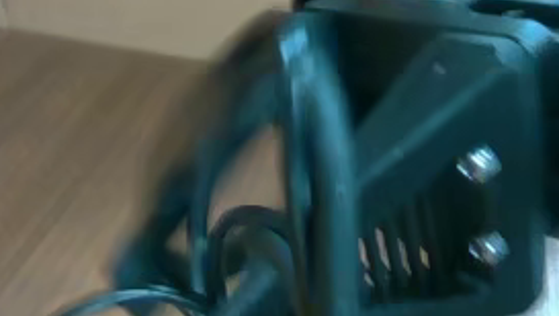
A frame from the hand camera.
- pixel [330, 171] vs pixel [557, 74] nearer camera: Pixel [330, 171].
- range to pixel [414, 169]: 0.12 meters.
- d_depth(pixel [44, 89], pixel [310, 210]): 0.77 meters.
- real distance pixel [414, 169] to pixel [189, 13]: 0.79 meters.
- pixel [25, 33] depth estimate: 0.95 meters.
